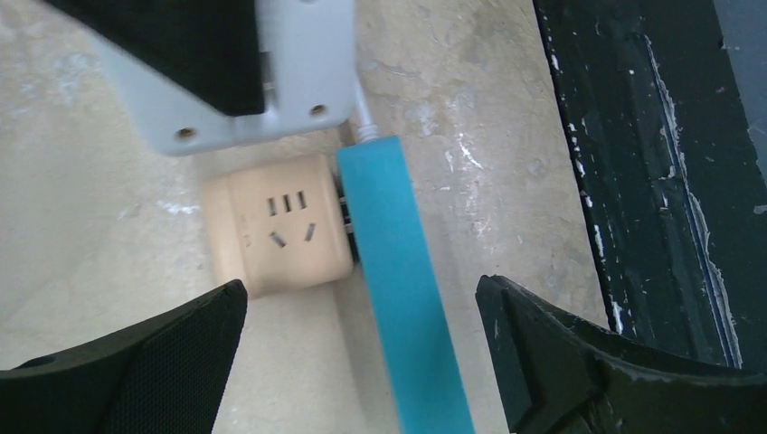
From the fingertips, the distance to the teal power strip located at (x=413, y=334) comes to 3.7 centimetres.
Measured against the claw, the white plug located at (x=280, y=249) lies left.
Looking down the gripper's axis, the fingertips are behind the white plug located at (x=280, y=249) by 1.9 centimetres.
